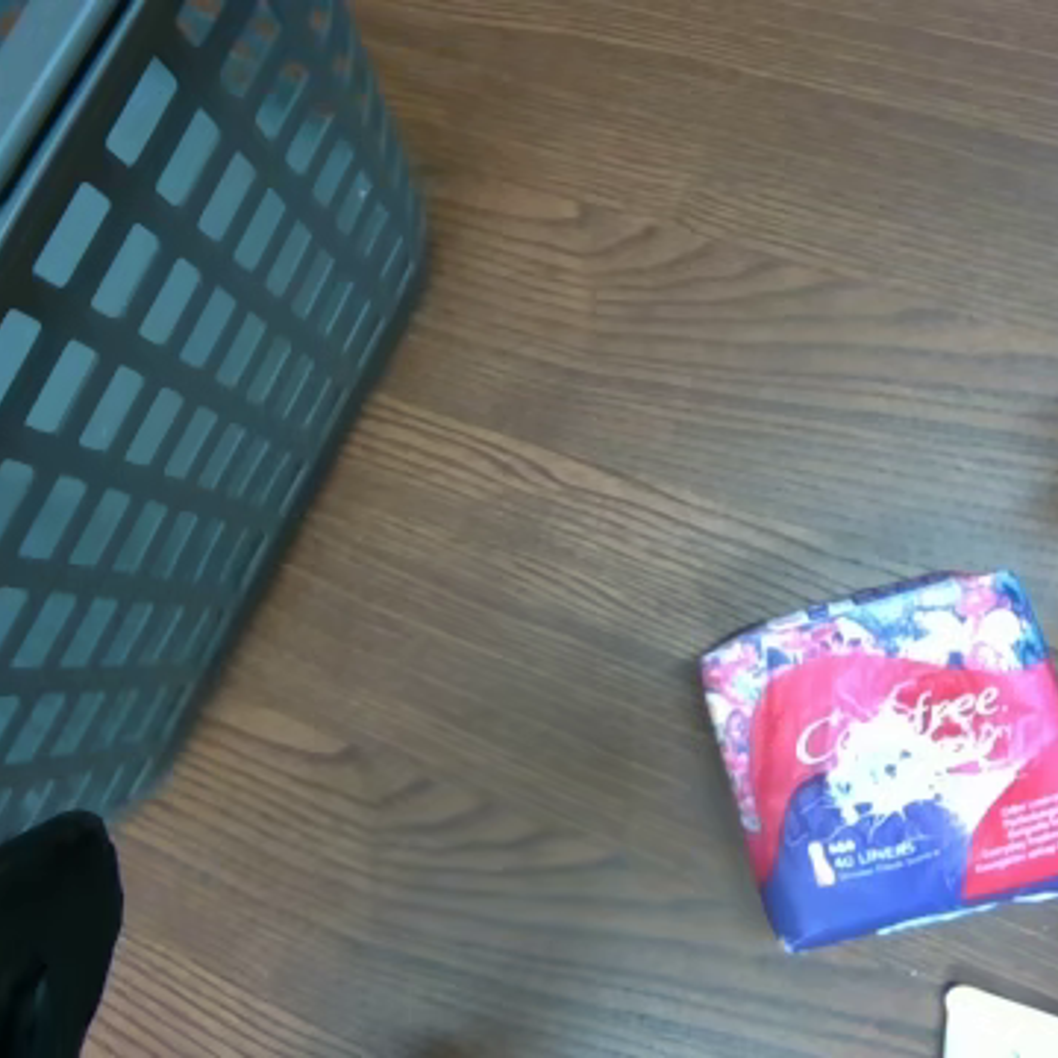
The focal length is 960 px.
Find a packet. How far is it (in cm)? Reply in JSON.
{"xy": [886, 706], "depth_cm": 35.8}
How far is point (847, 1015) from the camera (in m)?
0.397
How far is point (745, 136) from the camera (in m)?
0.467
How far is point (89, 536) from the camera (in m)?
0.299
